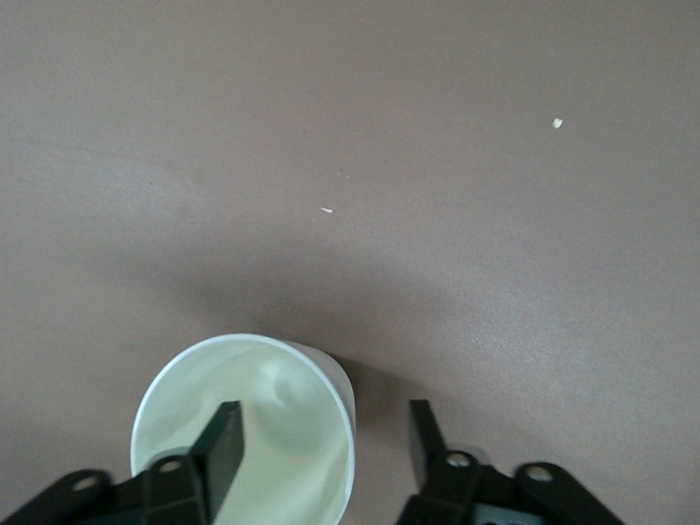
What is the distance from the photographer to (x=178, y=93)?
244 millimetres

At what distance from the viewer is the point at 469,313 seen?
0.208 meters

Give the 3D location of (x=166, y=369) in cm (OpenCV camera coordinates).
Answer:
(-6.5, 3.7, 14.7)

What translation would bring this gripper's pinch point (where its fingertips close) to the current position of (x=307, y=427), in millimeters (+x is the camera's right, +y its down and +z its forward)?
(-11, 20, 42)

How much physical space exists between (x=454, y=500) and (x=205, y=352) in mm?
101

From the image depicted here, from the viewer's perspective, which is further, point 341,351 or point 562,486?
point 341,351

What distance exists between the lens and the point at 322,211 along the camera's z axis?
0.224 m

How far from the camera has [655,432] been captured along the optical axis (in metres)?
0.191

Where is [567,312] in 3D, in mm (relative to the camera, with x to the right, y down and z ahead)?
(103, 23, 202)

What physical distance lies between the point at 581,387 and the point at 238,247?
0.184 metres

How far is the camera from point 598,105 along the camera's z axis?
0.212 m

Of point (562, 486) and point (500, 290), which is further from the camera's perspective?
point (500, 290)

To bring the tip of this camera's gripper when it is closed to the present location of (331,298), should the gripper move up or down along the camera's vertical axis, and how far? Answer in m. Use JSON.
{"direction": "up", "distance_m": 0.042}

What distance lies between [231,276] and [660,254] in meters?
0.213

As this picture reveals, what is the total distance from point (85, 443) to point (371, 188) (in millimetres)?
204

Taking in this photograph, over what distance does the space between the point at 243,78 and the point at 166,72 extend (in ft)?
0.157

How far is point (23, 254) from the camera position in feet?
0.798

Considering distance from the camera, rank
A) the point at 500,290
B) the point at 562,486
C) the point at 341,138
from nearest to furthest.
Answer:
the point at 562,486 < the point at 500,290 < the point at 341,138

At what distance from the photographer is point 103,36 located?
0.836 ft

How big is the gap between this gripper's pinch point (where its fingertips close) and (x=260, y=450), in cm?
5.6

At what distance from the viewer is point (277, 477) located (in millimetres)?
188

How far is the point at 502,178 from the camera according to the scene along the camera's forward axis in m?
0.214

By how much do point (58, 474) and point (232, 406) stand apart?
15.1 centimetres

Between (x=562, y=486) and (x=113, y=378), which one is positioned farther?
(x=113, y=378)

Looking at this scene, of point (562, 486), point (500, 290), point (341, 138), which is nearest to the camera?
point (562, 486)

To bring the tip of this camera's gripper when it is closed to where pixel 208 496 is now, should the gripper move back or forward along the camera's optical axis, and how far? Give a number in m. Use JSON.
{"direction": "back", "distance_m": 0.046}

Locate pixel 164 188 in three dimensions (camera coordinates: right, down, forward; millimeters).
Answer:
(-106, -43, 237)
